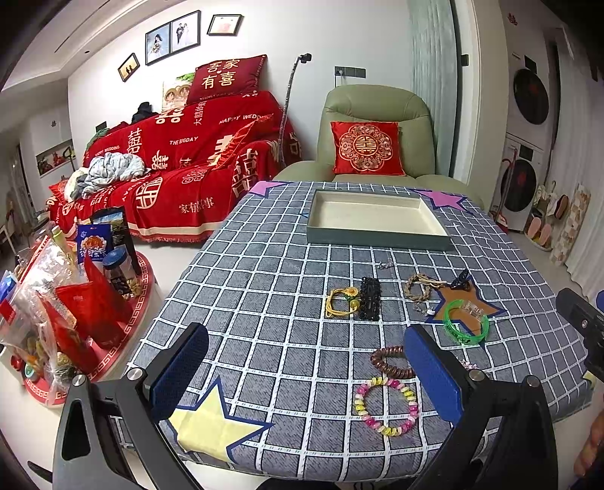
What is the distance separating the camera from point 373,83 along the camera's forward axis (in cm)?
148.6

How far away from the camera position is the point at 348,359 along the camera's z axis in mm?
248

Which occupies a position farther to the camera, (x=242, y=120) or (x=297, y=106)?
(x=297, y=106)

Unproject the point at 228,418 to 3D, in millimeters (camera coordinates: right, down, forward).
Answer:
(-78, 165, 188)

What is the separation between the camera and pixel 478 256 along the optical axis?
1.299 feet

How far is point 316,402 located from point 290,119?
79.29 inches

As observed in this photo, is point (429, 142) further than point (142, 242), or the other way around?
point (142, 242)

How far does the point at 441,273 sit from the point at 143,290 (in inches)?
32.06

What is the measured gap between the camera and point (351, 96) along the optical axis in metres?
1.26

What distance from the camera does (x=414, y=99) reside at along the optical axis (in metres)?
1.20

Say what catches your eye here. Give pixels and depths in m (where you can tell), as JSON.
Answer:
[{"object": "brown bead bracelet", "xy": [390, 362]}, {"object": "braided rope bracelet", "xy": [419, 288]}, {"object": "round red side table", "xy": [125, 339], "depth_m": 0.460}, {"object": "green armchair", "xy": [376, 103], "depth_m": 1.229}, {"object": "red-covered sofa", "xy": [181, 169], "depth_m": 1.394}, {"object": "black bracelet", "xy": [370, 297]}]

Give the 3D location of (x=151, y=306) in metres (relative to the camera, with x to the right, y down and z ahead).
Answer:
(-0.478, 0.151, 0.602)

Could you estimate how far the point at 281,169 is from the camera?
3.866 ft

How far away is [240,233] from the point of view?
0.48m

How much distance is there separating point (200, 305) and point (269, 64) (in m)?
2.04

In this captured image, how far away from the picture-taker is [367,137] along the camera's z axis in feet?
3.86

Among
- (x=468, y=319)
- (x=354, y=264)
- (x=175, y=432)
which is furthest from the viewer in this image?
(x=354, y=264)

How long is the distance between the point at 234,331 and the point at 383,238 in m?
0.30
